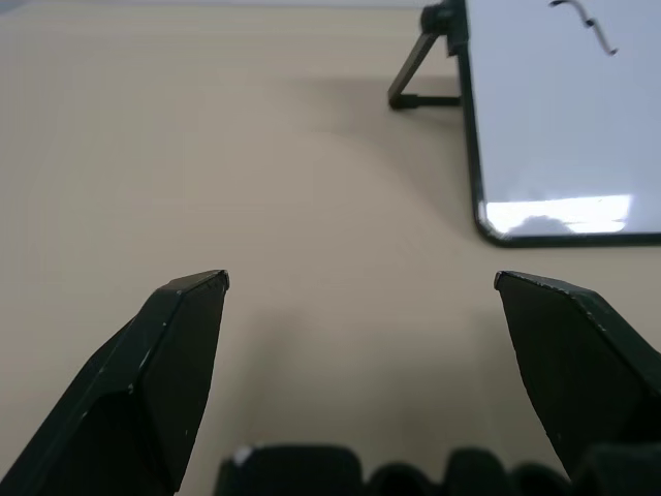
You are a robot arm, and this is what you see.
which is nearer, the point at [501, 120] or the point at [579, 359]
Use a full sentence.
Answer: Of the point at [501, 120] and the point at [579, 359], the camera is closer to the point at [579, 359].
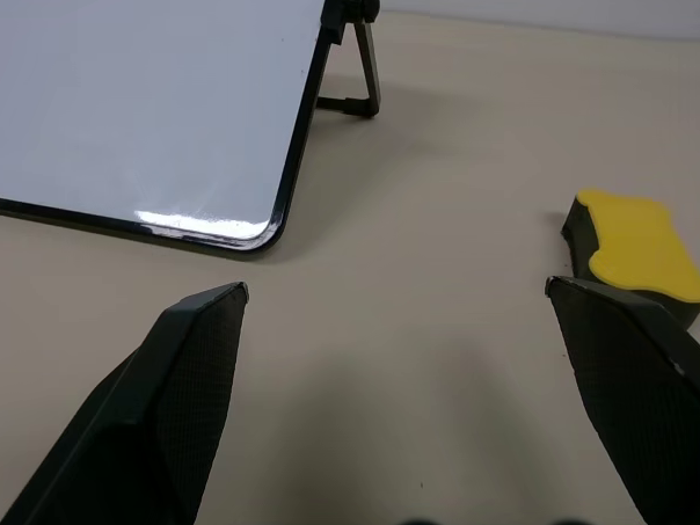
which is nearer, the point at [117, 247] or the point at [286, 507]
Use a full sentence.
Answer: Of the point at [117, 247] and the point at [286, 507], the camera is closer to the point at [286, 507].
